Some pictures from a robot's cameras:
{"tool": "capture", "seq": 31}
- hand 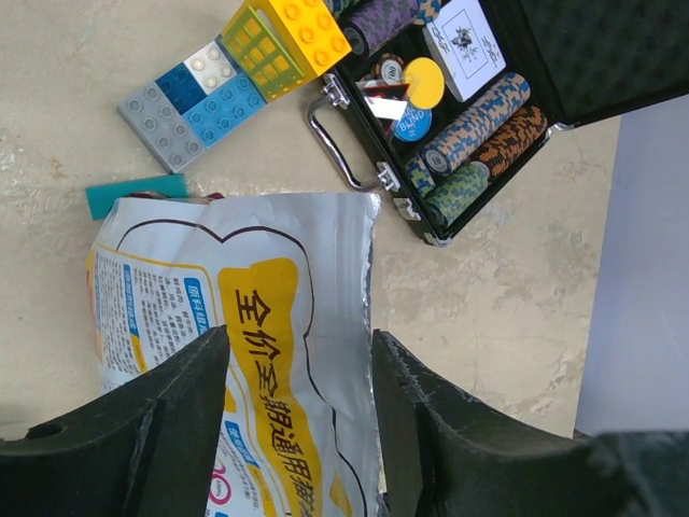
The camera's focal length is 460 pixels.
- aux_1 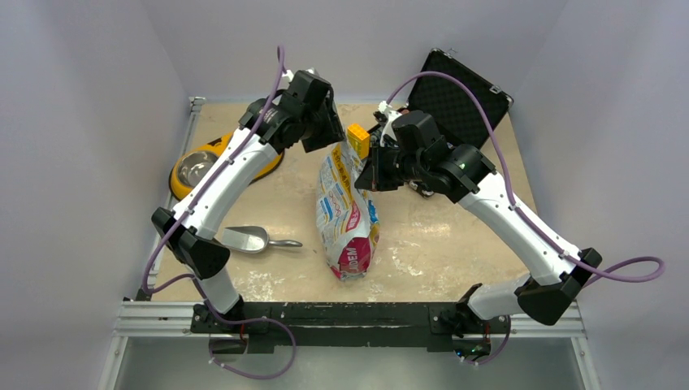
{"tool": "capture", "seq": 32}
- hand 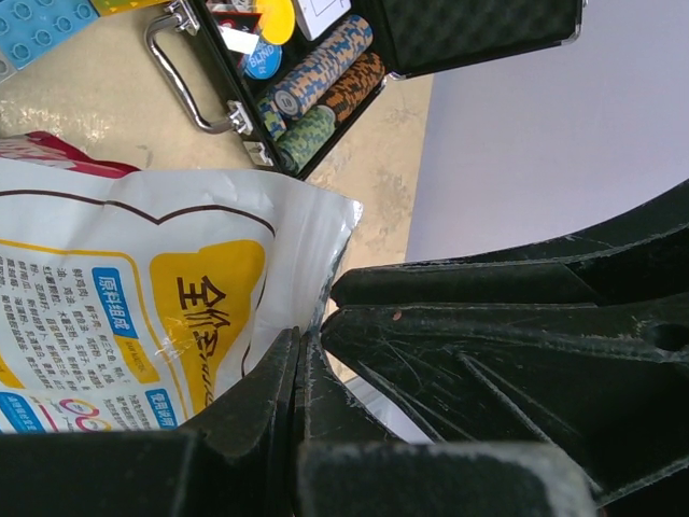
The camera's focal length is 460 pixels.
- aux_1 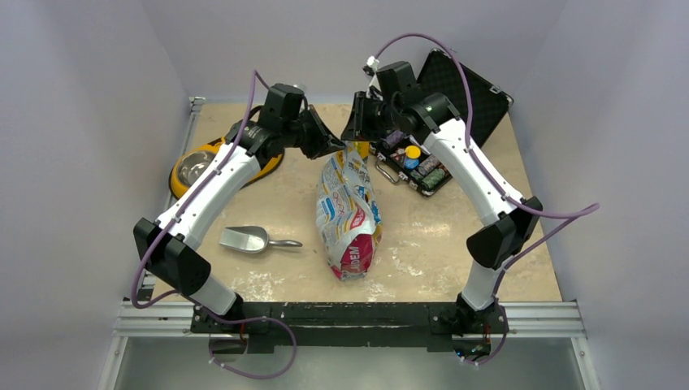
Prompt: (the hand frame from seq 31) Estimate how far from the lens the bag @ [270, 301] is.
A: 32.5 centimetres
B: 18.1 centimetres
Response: B

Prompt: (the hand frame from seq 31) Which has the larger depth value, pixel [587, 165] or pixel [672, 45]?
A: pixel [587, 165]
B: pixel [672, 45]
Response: A

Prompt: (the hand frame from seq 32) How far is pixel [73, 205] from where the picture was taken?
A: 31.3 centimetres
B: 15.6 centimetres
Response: B

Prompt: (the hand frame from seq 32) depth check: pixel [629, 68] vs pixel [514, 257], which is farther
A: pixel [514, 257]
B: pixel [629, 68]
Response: B

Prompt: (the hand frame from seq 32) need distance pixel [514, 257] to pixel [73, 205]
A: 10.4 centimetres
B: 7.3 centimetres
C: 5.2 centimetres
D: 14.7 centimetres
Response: D

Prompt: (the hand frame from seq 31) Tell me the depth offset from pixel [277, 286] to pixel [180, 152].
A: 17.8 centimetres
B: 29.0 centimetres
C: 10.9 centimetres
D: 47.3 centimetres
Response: A

